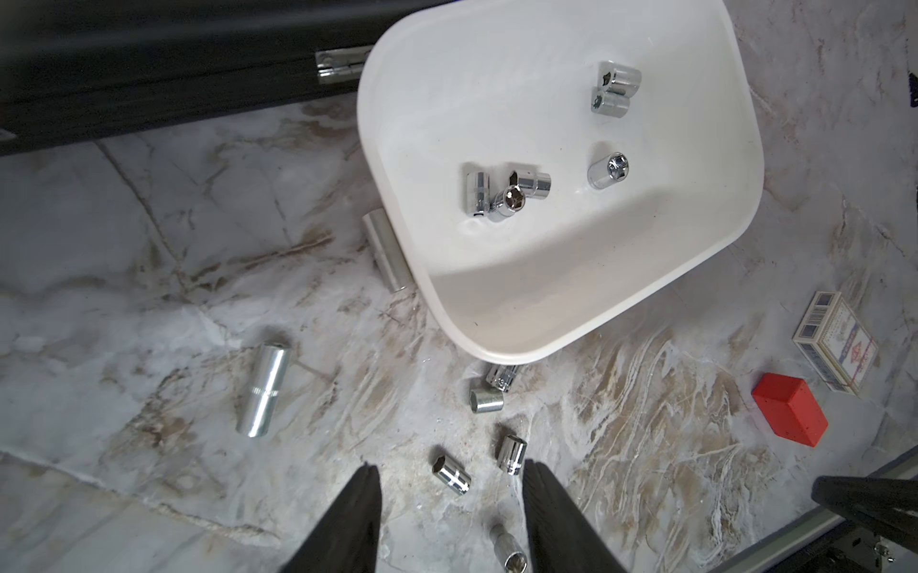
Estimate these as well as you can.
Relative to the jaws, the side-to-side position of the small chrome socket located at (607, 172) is 11 centimeters to the right.
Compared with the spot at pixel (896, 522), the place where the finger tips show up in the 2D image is higher.
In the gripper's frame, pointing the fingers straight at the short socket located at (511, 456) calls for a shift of 4 centimeters to the right and 10 centimeters down.
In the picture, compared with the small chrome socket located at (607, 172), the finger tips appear lower.
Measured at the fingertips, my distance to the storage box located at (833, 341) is 43 centimeters.
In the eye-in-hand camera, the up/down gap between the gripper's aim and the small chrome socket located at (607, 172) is 6 centimeters up.
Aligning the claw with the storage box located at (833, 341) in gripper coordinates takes 37 centimeters to the right and 9 centimeters down.
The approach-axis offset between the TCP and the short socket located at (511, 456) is 9 centimeters.
